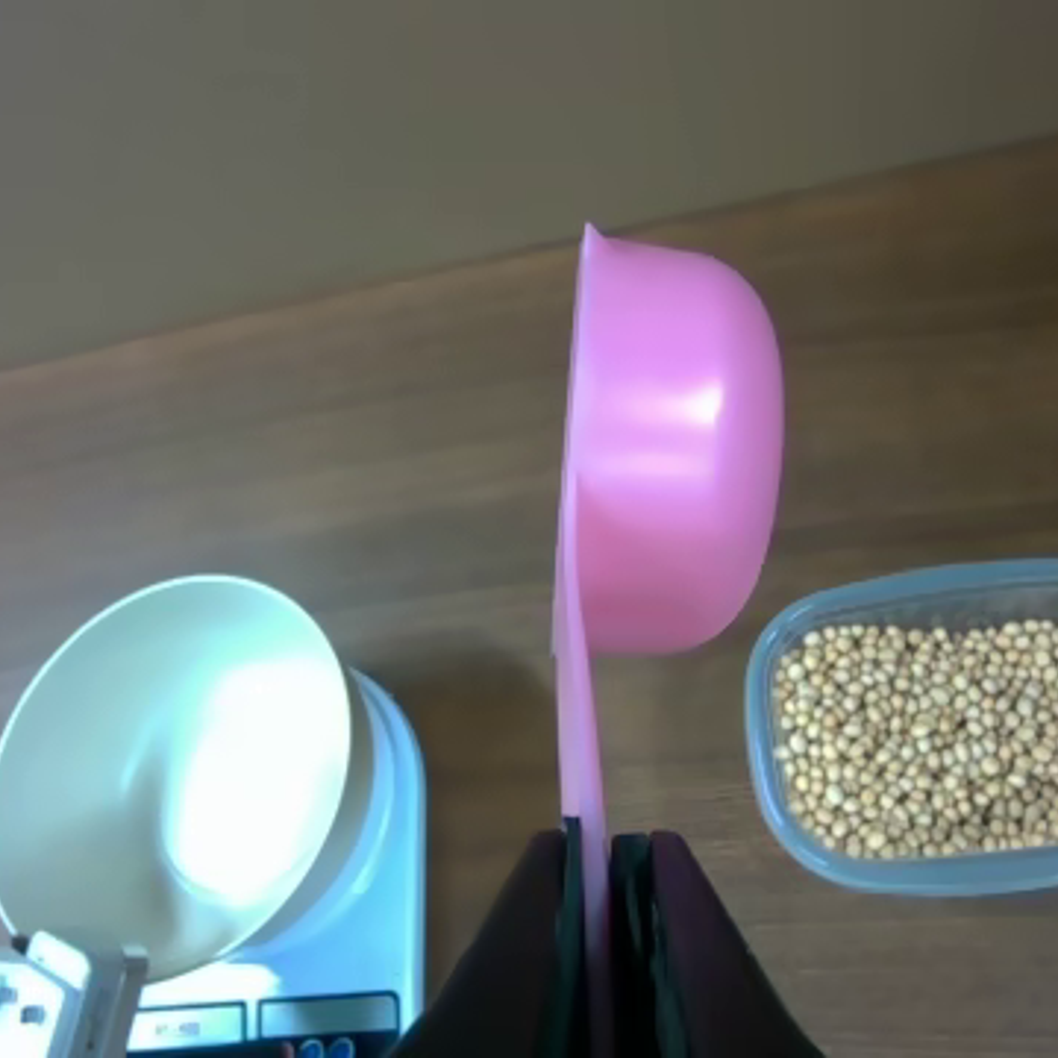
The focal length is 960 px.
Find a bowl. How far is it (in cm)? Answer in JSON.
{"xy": [1053, 589], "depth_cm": 37.6}
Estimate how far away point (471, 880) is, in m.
0.442
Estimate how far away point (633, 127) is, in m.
0.535
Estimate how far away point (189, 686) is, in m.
0.457
